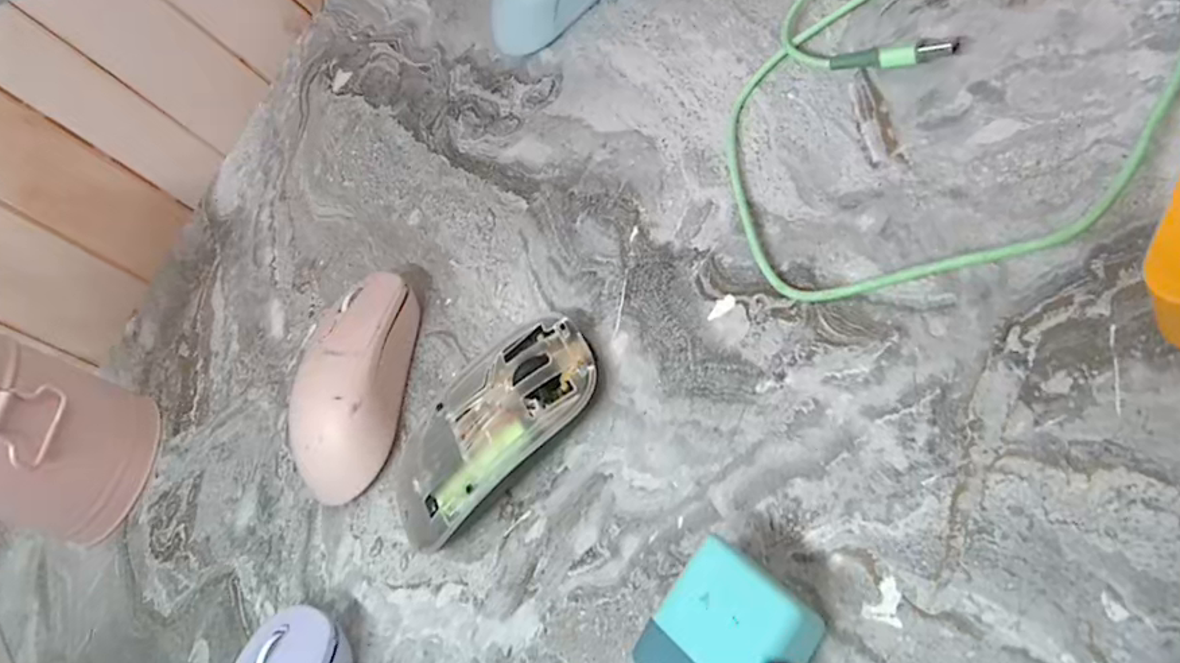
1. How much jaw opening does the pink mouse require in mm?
55 mm
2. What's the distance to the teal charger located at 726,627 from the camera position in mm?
273 mm
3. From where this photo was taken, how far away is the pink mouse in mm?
431 mm
